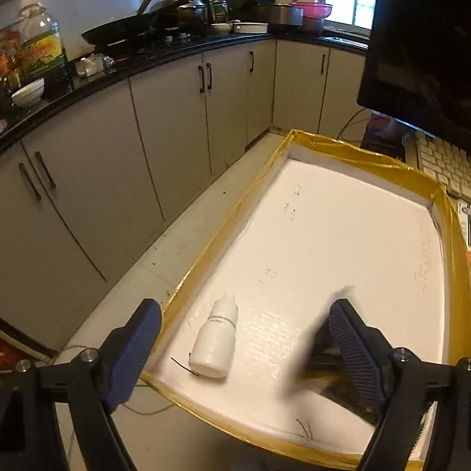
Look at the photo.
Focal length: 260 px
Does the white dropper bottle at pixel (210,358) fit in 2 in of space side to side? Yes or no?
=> yes
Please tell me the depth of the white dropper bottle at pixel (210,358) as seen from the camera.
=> approximately 0.145 m
